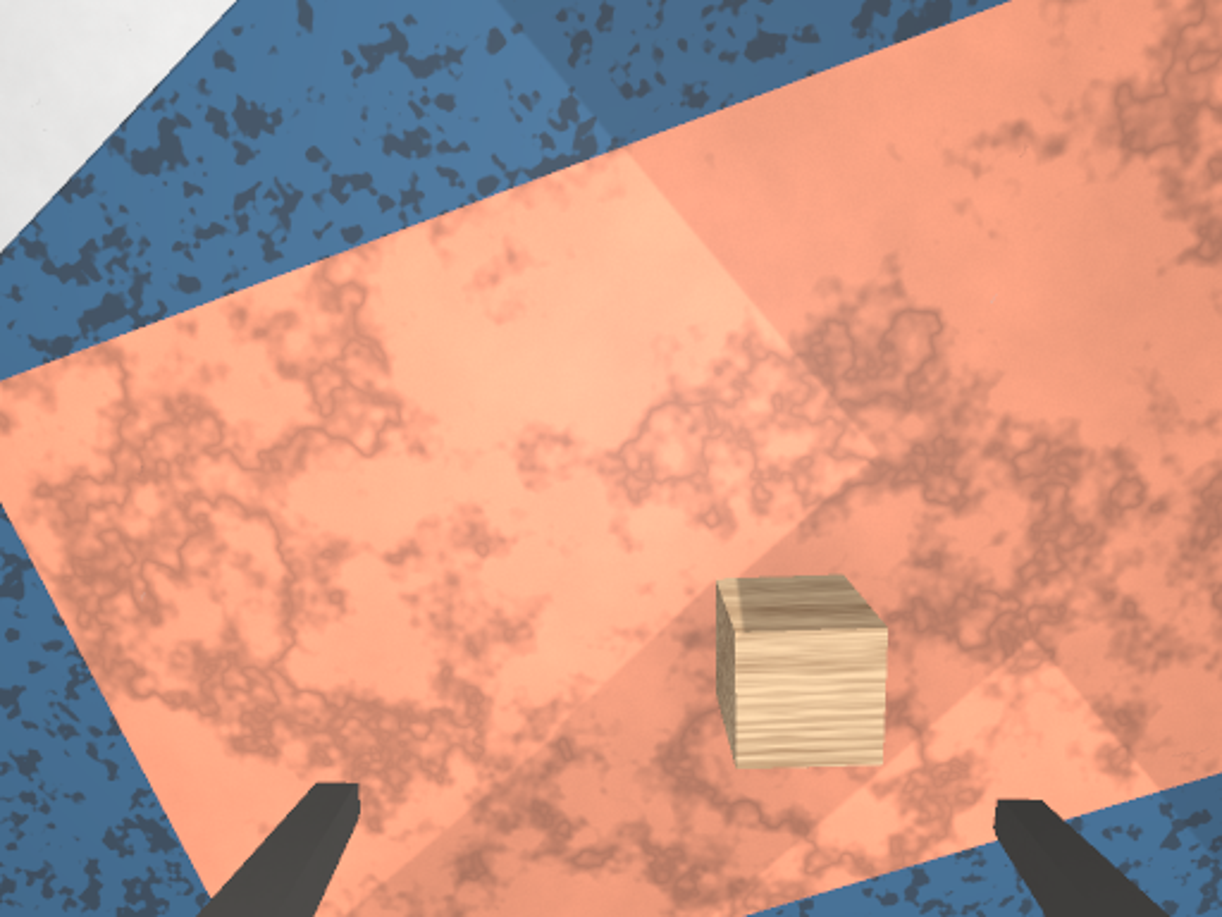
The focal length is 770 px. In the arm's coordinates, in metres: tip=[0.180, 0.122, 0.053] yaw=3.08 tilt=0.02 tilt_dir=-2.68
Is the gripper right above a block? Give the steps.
Block: at (800, 672)
Going straight down, the gripper lands at: (641, 535)
Offset right in the image ≈ 0.047 m
Offset up in the image ≈ -0.027 m
Image right, in the arm's axes = (cos(yaw), sin(yaw)) = (cos(3.08), sin(3.08)) = (-0.998, 0.062)
Image up, in the arm's axes = (-sin(yaw), cos(yaw)) = (-0.062, -0.998)
Move = offset right · image right + offset up · image up = 0.047 · (-0.998, 0.062) + (-0.027) · (-0.062, -0.998) = (-0.045, 0.030) m
New position = tip + move = (0.180, 0.122) + (-0.045, 0.030) = (0.135, 0.152) m
Length of the move = √((-0.045)² + 0.030²) = 0.054 m
Lined up (within 0.02 m)? 0.054 ≥ 0.02, so no
